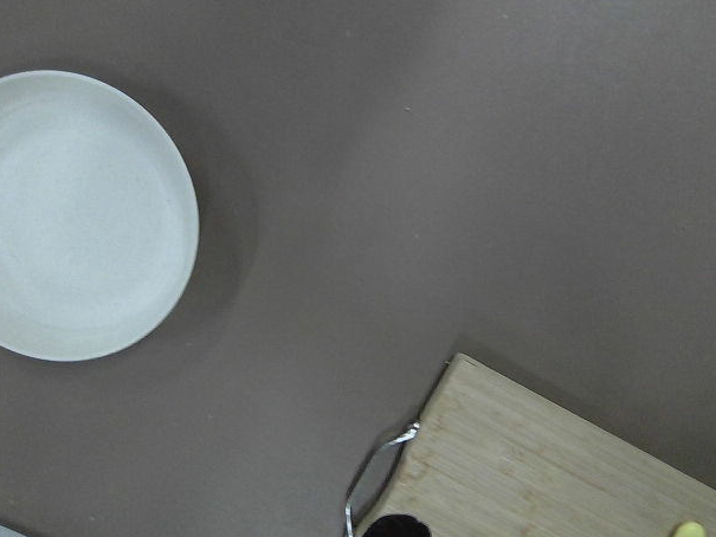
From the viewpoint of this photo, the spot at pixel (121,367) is 41.6cm away.
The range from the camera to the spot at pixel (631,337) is 41.9cm.
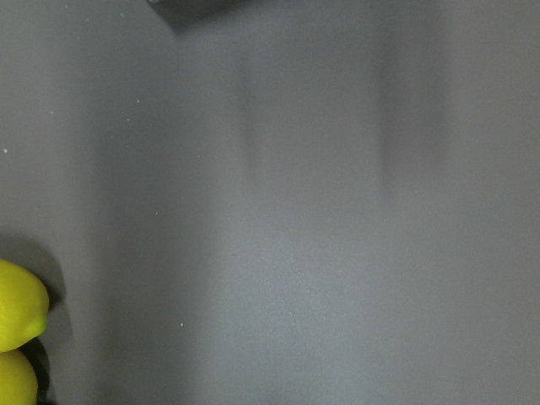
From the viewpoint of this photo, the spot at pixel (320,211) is 29.9cm away.
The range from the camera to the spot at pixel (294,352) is 31.9cm.
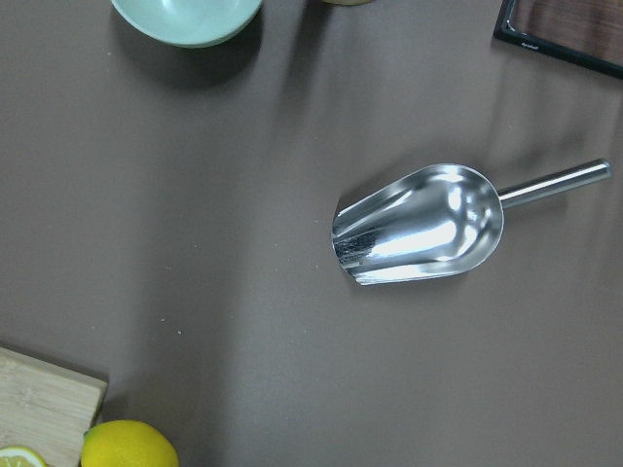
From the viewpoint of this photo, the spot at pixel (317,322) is 43.1cm away.
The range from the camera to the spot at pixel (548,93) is 42.5cm.
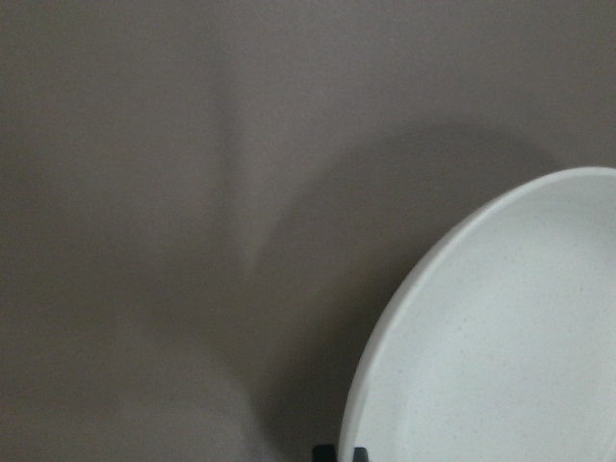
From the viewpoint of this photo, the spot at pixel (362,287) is 18.5cm away.
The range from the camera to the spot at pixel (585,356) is 20.4cm.
